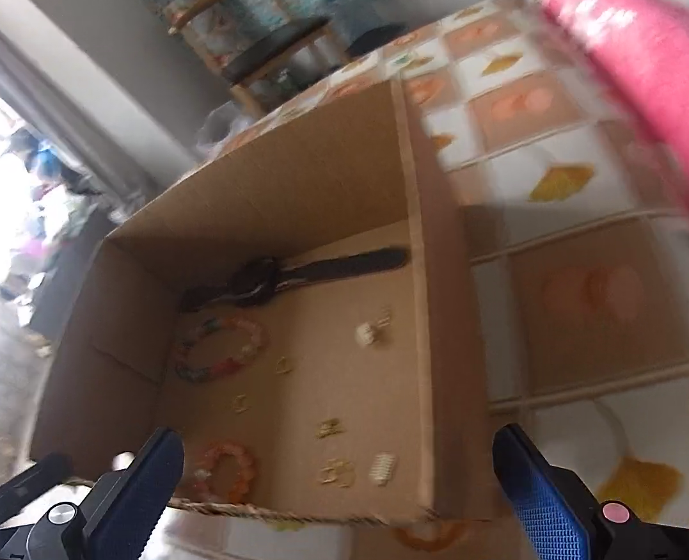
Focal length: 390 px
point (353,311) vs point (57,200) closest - Point (353,311)
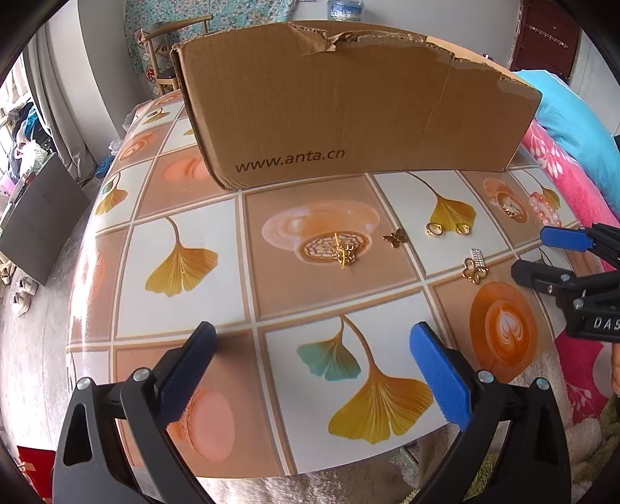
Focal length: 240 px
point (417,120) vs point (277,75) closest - Point (277,75)
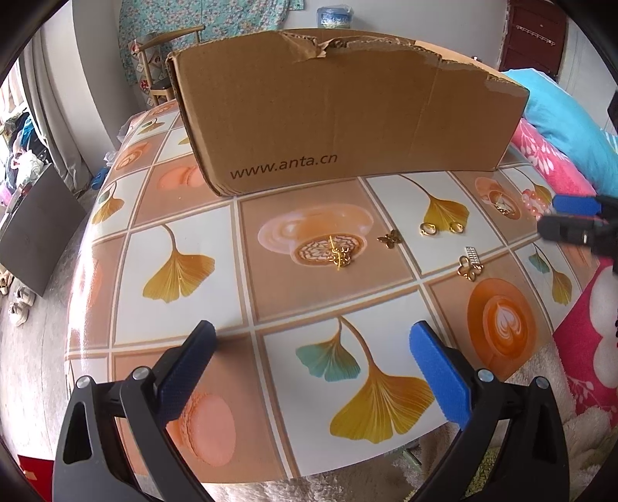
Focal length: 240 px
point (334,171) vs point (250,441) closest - Point (250,441)
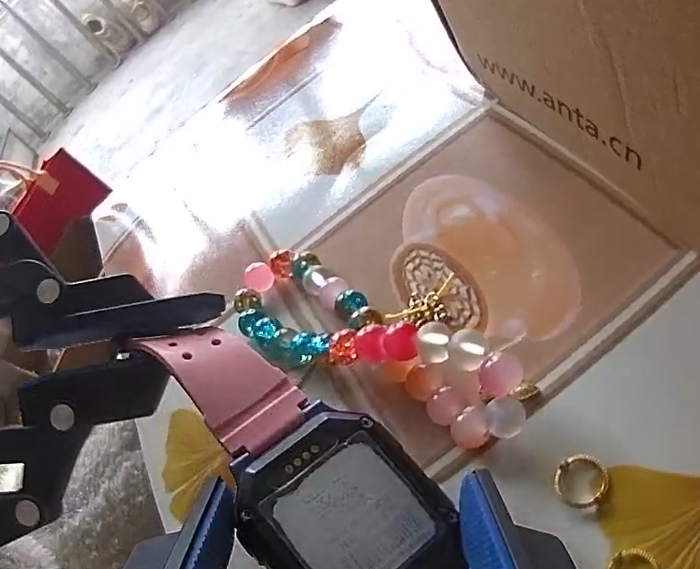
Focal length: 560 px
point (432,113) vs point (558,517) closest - Point (558,517)
